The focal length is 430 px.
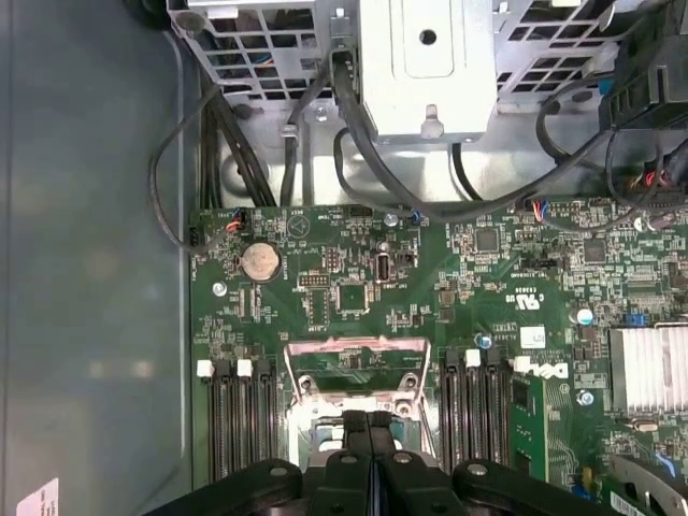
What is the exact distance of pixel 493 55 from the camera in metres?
0.154

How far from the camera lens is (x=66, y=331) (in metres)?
0.133

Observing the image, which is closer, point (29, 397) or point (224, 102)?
point (29, 397)

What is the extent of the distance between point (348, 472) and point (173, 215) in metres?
0.165

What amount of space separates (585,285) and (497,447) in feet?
0.323

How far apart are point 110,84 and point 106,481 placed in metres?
0.149

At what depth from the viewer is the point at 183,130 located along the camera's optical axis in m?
0.229

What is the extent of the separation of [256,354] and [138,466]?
75 millimetres

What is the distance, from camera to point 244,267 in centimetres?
22.7

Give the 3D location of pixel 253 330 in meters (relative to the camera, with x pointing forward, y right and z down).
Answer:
(0.231, -0.048, 0.037)

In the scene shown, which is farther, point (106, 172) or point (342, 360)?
point (342, 360)

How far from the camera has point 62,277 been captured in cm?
13.2

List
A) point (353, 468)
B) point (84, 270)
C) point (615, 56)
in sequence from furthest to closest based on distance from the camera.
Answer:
point (615, 56) → point (84, 270) → point (353, 468)

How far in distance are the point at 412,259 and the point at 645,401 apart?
13.9 cm

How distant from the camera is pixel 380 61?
0.503 ft

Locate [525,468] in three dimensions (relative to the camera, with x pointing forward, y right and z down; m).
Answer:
(0.205, 0.089, 0.099)

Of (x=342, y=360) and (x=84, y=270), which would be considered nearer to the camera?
(x=84, y=270)

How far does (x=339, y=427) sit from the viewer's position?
0.218 m

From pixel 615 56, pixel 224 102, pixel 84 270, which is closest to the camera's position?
pixel 84 270

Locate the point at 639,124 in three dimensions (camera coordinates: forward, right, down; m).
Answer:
(0.179, 0.127, -0.059)

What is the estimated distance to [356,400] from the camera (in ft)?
0.708

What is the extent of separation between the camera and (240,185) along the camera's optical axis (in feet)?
0.822

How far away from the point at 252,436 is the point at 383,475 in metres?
0.136
